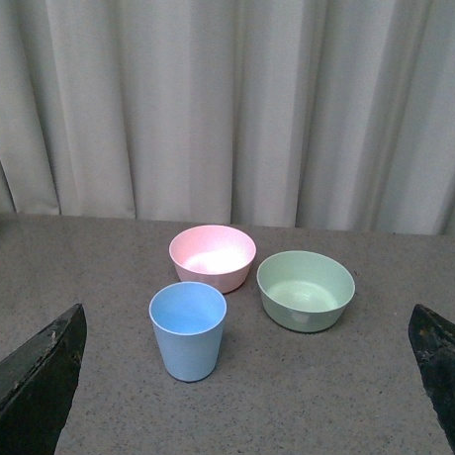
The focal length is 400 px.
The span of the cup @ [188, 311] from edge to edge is 6 centimeters.
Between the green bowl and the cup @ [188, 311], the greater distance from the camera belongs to the green bowl.
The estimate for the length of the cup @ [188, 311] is 10 centimeters.
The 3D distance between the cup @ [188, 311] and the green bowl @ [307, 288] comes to 18 centimeters.
